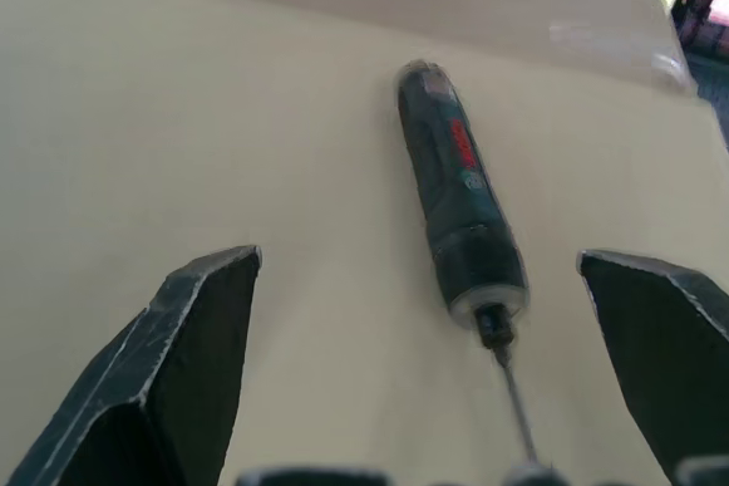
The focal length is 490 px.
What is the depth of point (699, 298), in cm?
7.1
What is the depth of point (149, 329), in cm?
6.6
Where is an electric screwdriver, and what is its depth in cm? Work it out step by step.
Location: (454, 202)
Opposite edges: (435, 271), (519, 250)
Size in the image = sqrt((519 - 435)^2 + (271 - 250)^2) = 87 px
True size: about 3.6 cm
Depth = focal length * true size / size in the image = 490 * 3.6 / 87 = 20.3 cm
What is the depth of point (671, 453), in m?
0.07
